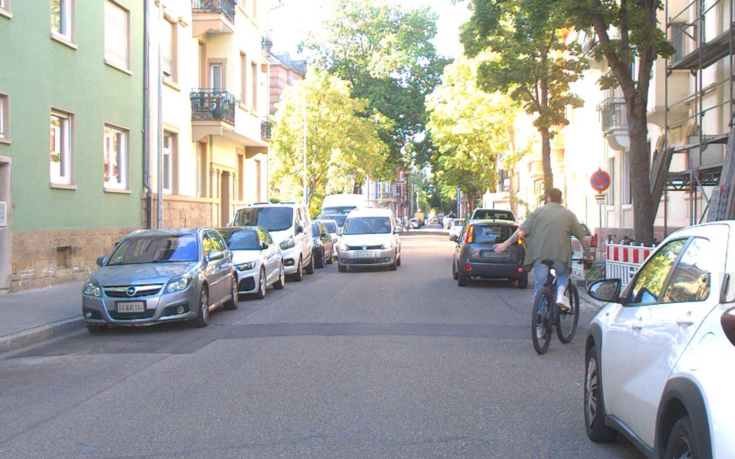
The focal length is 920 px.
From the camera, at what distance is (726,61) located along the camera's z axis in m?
22.5

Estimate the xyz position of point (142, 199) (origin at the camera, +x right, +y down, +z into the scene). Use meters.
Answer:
(-6.15, -0.79, 25.16)

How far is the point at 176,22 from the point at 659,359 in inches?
1009

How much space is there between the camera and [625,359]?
563cm

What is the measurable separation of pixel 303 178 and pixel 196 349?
52.4 meters

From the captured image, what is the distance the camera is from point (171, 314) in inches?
508

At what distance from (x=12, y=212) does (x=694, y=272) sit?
49.4 ft

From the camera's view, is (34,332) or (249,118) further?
(249,118)

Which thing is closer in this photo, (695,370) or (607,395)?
(695,370)

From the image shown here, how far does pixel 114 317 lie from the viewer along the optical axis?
42.1 feet

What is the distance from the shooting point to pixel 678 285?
509 cm

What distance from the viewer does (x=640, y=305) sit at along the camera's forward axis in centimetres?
575

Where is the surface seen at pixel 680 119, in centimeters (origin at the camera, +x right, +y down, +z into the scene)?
(880, -294, 2622)

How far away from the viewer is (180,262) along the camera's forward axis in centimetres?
1373

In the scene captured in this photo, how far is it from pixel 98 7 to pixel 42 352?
1239 centimetres

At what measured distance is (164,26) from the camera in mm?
26890

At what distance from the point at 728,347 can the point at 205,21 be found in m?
28.1

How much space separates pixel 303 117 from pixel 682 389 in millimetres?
57720

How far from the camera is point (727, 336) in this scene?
4049mm

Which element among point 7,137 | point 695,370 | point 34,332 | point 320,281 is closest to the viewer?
point 695,370

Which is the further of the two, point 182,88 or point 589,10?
point 182,88

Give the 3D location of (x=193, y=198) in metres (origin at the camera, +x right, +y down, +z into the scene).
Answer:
(-5.71, -0.98, 30.06)

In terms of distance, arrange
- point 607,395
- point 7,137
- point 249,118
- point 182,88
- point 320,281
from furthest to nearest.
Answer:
1. point 249,118
2. point 182,88
3. point 320,281
4. point 7,137
5. point 607,395
